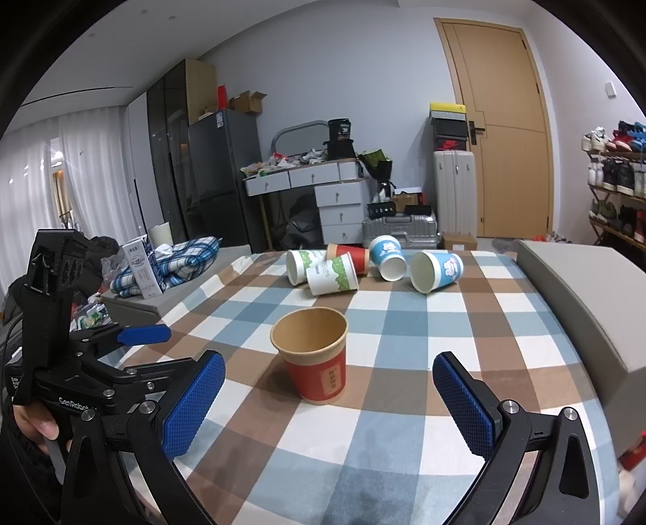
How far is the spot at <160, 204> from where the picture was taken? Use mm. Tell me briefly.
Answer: Seen from the camera, the spot at <160, 204> lies at a depth of 2381 millimeters.
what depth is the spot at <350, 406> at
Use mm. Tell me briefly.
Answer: The range from the camera to the spot at <350, 406> is 226 millimeters.
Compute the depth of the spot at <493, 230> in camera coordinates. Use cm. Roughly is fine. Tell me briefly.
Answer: Looking through the camera, the spot at <493, 230> is about 184 centimeters away.
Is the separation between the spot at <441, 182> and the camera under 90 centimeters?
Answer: no
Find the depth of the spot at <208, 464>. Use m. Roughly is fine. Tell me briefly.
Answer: The camera sees the spot at <208, 464> at a depth of 0.17 meters.
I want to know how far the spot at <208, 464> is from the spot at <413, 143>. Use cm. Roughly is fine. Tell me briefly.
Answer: The 3D distance between the spot at <208, 464> and the spot at <413, 143> comes to 223 centimeters.
